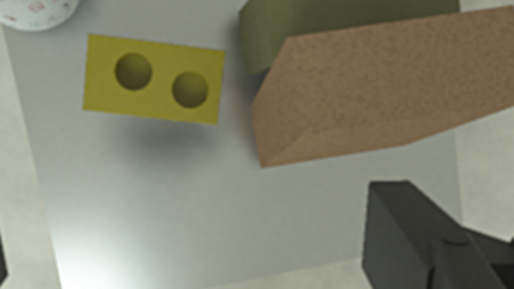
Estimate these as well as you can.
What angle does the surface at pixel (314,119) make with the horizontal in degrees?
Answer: 13°.
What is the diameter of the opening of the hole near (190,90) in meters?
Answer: 0.023 metres.
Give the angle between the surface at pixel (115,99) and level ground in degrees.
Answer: 0°.
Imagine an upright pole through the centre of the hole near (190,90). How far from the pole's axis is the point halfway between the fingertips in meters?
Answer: 0.038 metres.
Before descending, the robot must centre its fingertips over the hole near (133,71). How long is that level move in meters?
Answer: 0.053 metres.
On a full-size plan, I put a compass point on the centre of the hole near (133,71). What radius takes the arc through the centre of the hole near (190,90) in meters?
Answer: 0.035 metres.
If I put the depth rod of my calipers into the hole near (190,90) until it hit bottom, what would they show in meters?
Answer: 0.016 metres.
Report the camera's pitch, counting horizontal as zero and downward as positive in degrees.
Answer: 79°.
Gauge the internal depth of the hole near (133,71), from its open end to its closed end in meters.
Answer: 0.018 metres.
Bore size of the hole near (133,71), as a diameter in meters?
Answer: 0.023 metres.
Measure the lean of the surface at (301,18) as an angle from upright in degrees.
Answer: 90°.
